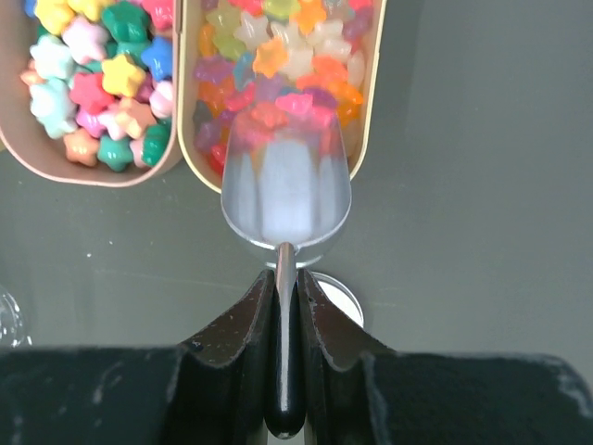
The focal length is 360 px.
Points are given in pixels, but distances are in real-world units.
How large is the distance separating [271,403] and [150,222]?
19.4 cm

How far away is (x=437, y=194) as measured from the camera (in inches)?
9.42

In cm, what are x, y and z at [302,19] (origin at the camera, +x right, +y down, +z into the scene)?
(0.3, -11.4, 19.8)

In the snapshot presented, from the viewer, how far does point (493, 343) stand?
0.27 m

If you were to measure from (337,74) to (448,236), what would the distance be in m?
0.13

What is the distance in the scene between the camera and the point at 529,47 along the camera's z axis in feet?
0.71

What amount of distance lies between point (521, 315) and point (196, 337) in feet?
0.85

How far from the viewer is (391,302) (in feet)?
0.85

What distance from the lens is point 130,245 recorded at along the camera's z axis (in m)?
0.26

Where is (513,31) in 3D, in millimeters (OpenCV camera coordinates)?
(130, -116, 214)

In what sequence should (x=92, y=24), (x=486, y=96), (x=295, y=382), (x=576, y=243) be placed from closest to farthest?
(x=295, y=382) < (x=92, y=24) < (x=486, y=96) < (x=576, y=243)

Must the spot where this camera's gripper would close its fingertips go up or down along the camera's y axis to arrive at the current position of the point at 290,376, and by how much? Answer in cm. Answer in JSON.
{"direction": "down", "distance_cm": 1.8}

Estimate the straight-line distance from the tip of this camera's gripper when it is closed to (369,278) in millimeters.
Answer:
121

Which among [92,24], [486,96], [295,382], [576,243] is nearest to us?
[295,382]

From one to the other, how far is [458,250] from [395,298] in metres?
0.06

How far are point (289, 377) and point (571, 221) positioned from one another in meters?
0.24

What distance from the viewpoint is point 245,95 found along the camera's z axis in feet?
0.67

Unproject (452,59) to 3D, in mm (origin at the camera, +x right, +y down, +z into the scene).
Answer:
(95, -101, 219)

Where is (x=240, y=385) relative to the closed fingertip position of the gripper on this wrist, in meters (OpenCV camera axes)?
(-0.003, 0.000, -0.103)

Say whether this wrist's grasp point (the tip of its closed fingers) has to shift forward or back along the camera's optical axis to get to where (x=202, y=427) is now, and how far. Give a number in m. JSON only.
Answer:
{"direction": "back", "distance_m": 0.108}

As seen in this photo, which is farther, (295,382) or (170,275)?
(170,275)

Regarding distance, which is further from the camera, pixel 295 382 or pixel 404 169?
pixel 404 169

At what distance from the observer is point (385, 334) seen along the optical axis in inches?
10.47

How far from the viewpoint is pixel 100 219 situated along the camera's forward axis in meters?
0.25

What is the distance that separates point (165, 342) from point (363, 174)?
0.19 m

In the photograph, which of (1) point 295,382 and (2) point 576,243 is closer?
(1) point 295,382

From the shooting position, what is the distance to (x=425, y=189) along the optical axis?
0.24m
